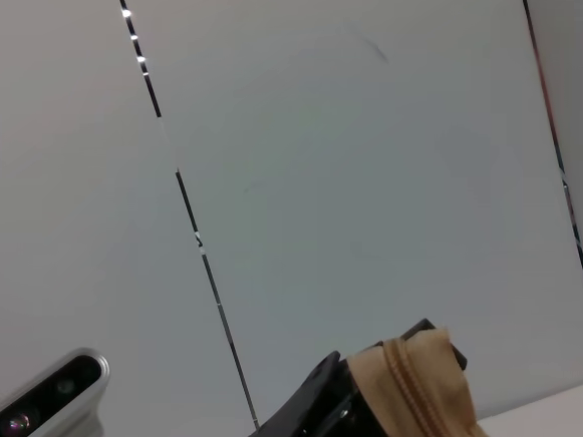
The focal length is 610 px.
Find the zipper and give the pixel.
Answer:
(419, 392)

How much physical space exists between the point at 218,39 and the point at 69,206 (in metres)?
0.212

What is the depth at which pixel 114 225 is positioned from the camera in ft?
1.950

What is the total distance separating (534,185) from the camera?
2.152ft

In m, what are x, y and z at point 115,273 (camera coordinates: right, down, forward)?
(-0.172, 0.054, 0.601)

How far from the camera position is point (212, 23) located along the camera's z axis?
0.579 meters

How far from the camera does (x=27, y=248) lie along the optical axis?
0.587 meters

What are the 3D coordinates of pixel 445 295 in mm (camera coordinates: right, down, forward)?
(167, 84, 659)

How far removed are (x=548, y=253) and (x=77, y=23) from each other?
534 mm

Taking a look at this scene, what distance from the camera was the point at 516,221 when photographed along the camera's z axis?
2.161 feet

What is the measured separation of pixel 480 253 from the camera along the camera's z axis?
2.159ft

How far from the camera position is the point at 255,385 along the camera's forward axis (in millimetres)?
640

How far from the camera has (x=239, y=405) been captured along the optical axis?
64.1 cm

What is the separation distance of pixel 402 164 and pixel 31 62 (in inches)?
14.41

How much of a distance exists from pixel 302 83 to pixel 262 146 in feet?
0.241
